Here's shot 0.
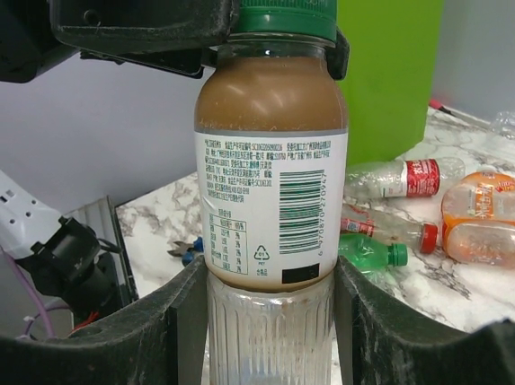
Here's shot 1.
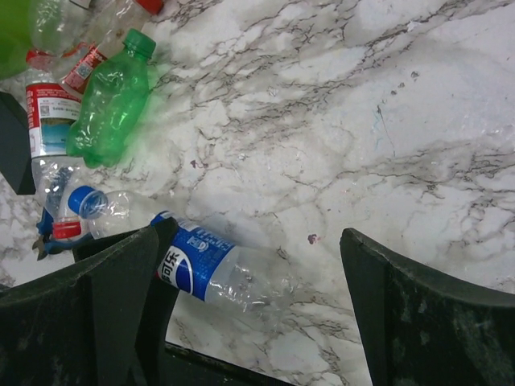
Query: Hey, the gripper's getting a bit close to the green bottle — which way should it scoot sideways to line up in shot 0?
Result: Right
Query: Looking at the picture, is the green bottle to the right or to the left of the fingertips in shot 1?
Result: Left
